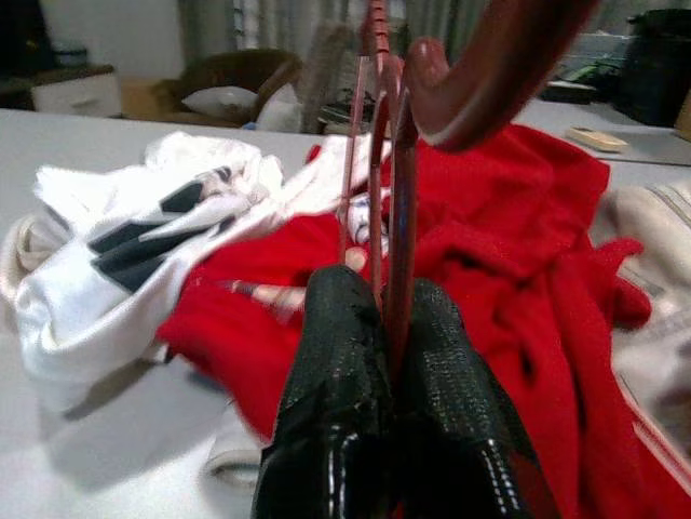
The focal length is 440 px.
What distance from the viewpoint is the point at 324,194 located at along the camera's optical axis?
0.353 m

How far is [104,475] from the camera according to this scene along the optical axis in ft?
0.711

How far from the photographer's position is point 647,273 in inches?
11.16

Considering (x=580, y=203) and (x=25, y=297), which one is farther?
(x=580, y=203)

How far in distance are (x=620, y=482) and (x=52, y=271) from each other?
0.850ft

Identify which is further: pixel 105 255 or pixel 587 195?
pixel 587 195

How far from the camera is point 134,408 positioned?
0.822 ft

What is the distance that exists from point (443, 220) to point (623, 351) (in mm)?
123

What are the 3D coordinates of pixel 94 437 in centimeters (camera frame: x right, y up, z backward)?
(-13.5, -9.7, -23.4)

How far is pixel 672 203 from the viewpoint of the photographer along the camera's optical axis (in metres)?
0.324

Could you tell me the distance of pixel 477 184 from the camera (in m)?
0.320

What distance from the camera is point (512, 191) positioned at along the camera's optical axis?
316 mm

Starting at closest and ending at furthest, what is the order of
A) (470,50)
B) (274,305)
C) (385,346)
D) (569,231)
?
1. (470,50)
2. (385,346)
3. (274,305)
4. (569,231)

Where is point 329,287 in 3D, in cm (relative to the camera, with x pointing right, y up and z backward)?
(-0.3, -0.6, -7.8)

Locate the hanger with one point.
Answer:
(403, 141)

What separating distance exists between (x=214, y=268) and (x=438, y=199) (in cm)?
16.5

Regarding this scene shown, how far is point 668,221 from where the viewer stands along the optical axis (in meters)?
0.308

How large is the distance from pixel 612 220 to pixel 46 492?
395 mm
